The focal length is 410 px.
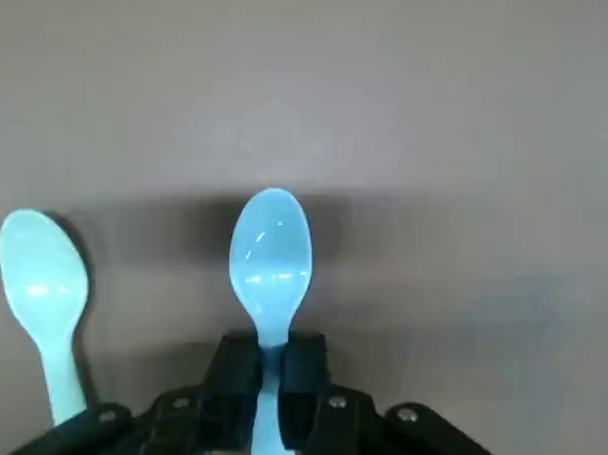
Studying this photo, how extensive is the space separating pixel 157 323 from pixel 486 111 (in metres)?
0.163

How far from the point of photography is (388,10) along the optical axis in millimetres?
163

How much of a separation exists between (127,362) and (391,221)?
126 mm

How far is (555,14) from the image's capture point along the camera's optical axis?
0.545 ft

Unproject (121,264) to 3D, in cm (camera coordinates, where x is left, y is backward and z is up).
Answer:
(7.5, -16.6, -1.5)

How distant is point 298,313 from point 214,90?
0.098 metres

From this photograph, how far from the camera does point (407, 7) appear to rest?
163mm

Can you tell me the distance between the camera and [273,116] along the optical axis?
164 millimetres

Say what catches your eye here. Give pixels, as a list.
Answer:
- light sky-blue plastic spoon (268, 256)

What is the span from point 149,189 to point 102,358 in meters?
0.074

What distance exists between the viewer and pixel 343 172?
167mm

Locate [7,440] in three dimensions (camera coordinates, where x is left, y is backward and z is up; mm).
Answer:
(126, -170, -91)

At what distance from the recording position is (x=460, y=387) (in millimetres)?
178

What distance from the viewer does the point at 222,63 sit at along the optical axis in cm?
16.1

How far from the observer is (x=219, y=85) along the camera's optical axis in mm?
162

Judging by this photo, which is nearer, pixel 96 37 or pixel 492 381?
pixel 96 37
